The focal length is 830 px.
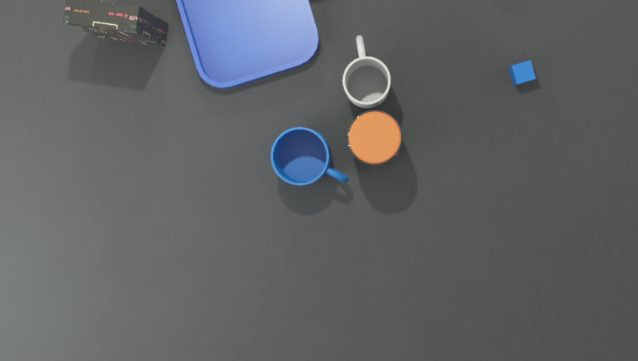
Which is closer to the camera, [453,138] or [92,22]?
[92,22]

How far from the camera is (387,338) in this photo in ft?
4.186

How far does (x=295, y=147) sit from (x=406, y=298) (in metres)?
0.289

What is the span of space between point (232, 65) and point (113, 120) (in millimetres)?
207

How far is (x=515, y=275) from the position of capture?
1.259 metres

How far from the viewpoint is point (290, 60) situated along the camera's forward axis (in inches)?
49.92

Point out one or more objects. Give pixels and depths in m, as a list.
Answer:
- mug (366, 79): 1.260 m
- box (116, 21): 1.126 m
- cube (522, 73): 1.220 m

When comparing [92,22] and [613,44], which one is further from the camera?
[613,44]

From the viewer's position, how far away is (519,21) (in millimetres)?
1246

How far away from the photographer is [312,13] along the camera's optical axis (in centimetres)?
125.8

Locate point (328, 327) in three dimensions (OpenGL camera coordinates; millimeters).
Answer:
(15, -228, -1281)

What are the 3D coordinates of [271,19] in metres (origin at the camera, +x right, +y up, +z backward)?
(-0.073, 0.247, -1.268)

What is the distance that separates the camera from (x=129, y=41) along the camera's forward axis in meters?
1.283

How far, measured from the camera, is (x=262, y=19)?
1.269 m

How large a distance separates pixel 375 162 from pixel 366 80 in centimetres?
17.5

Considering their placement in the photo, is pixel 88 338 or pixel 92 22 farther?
pixel 88 338

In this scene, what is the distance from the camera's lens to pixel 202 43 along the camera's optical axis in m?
1.276

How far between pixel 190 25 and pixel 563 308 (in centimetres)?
71.5
